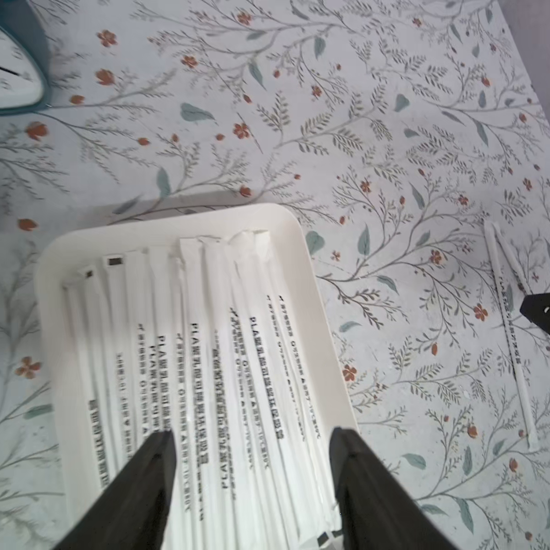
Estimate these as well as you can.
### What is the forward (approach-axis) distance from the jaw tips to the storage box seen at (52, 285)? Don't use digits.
Twelve centimetres.

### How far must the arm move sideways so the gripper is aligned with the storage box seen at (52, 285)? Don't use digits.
Fourteen centimetres to the left.

